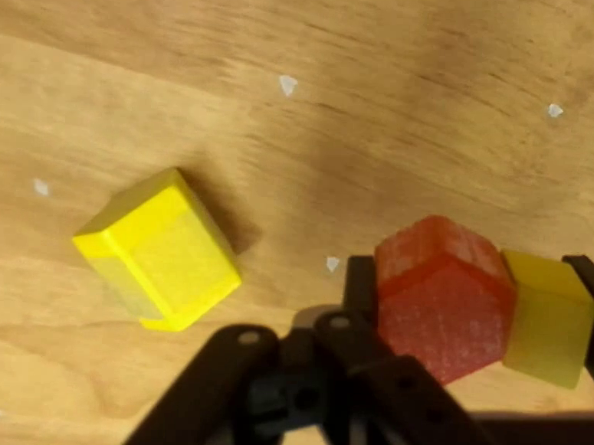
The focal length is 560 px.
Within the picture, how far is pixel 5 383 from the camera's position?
245mm

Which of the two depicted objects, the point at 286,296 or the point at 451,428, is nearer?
the point at 451,428

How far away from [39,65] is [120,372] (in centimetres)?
12.3

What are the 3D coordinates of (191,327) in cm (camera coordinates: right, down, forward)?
(-4.2, 4.3, 23.4)

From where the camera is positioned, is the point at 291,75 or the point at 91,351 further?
the point at 91,351

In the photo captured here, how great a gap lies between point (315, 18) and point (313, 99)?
26 mm

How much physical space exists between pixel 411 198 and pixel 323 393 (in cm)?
10.9

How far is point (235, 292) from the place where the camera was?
22.7 centimetres

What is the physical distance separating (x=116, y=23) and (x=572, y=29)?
148mm

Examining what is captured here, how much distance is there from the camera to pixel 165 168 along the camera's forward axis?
205mm

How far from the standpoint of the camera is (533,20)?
18.1cm

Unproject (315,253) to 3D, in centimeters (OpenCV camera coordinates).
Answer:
(0.7, 1.2, 21.9)

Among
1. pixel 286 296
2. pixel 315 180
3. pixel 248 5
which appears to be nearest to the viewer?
pixel 248 5

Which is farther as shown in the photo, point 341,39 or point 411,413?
point 341,39

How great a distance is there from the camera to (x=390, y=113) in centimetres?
19.6

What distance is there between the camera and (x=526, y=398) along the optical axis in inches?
9.82

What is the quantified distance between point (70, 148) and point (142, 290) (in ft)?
0.193

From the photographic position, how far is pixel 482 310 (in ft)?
0.449

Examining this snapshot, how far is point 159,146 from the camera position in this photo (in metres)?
0.202

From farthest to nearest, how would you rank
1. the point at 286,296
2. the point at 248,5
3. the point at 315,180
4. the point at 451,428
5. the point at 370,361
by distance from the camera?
the point at 286,296, the point at 315,180, the point at 248,5, the point at 370,361, the point at 451,428

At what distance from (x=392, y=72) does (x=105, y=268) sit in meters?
0.113

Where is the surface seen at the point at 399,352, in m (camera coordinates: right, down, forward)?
(0.026, 0.033, 0.140)

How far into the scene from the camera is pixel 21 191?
21.0 cm
